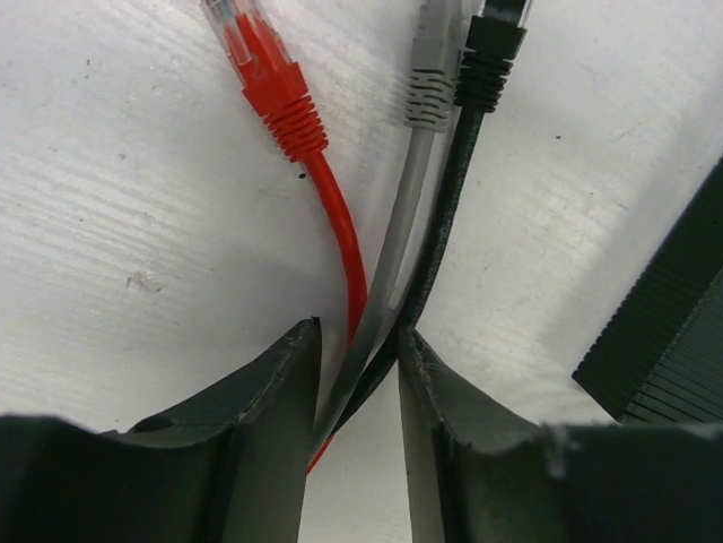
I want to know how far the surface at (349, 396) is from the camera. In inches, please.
6.1
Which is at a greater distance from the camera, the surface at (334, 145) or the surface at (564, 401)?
surface at (564, 401)
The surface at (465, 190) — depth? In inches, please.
5.8
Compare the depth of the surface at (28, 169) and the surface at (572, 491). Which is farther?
surface at (28, 169)
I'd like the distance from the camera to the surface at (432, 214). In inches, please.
5.7
